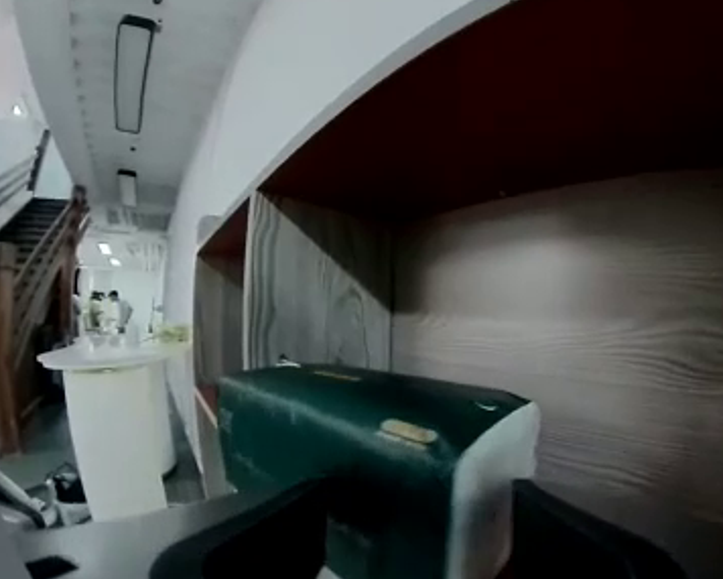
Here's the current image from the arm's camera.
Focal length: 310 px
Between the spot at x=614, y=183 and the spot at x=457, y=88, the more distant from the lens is the spot at x=614, y=183.
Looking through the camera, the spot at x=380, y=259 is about 0.29 m away.
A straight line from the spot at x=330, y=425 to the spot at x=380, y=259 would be 0.21 m long.
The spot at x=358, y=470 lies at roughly 0.10 m from the camera.
